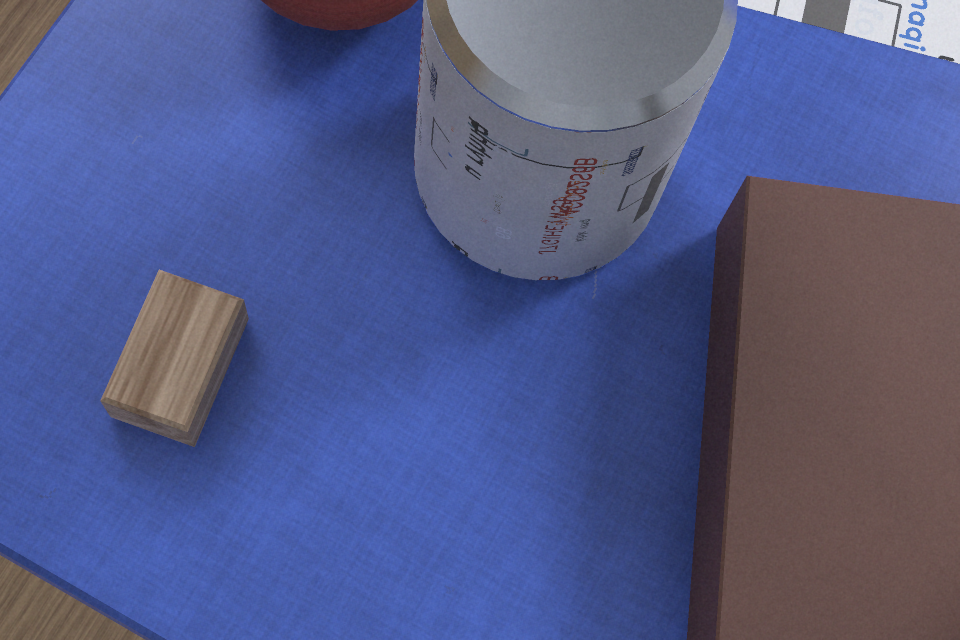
Prompt: Which of the block at (175, 358) or the can at (557, 122) is the shorter distance from the camera? Answer in JSON.
Response: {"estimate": "can"}

Prompt: How much distance separates the camera from the spot at pixel (807, 488), in metres? Answer in JSON.
Response: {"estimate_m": 0.397}

Prompt: The spot at pixel (807, 488) to the can at (557, 122), how far, in metres? Answer in JSON.
Response: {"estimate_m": 0.119}

Prompt: Compute the norm of the vector from the spot at pixel (514, 241) to the spot at pixel (10, 476). I need it in metres. Answer in JSON.
Response: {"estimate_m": 0.153}

Prompt: Out of the spot at pixel (785, 545) and the spot at pixel (942, 44), which one is the farther away? Answer in JSON.
Response: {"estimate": "spot at pixel (942, 44)"}

Prompt: From the camera's viewpoint, is the spot at pixel (10, 476) closer in than the spot at pixel (498, 73)? Answer in JSON.
Response: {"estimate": false}

Prompt: Looking at this photo, what's the depth of the spot at pixel (514, 241), in metres? Answer in JSON.
Response: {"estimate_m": 0.423}

